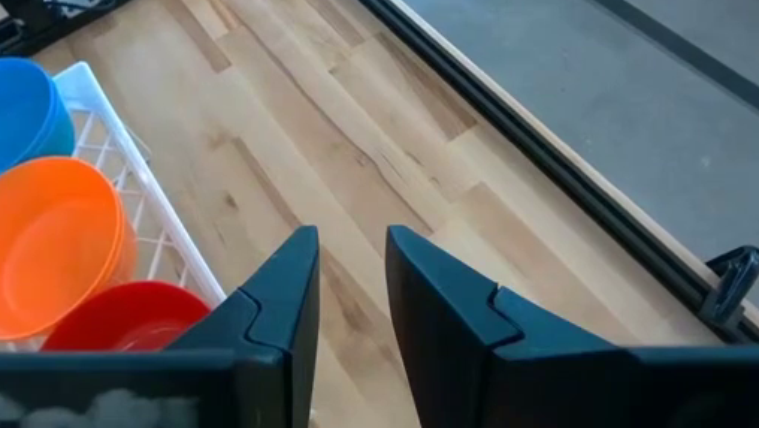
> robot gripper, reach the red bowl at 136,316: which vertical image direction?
down
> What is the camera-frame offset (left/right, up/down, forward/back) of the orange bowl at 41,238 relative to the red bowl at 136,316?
left: 8.8 centimetres, up: 4.0 centimetres and forward: 5.1 centimetres
